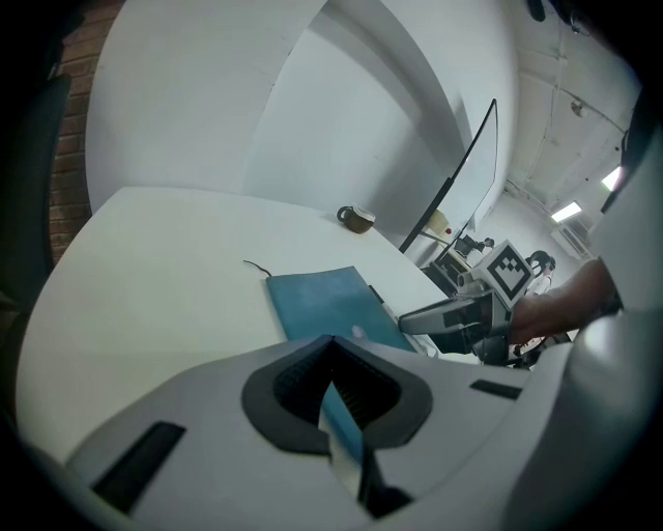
Of the point at (x=448, y=307) and the point at (x=224, y=325), the one in front from the camera's view is the point at (x=224, y=325).
Of the point at (x=376, y=287) and the point at (x=295, y=141), the one in front from the camera's view is the point at (x=376, y=287).
Of the point at (x=223, y=326) and the point at (x=219, y=191), the one in front from the camera's view is the point at (x=223, y=326).
The direct distance between the point at (x=413, y=297) and the point at (x=219, y=191) works out to 536 millimetres.
Taking depth into account, the point at (x=376, y=287) and the point at (x=223, y=326) are 256 millimetres apart.
The point at (x=224, y=325) lies at a distance from the point at (x=448, y=307) of about 254 millimetres.
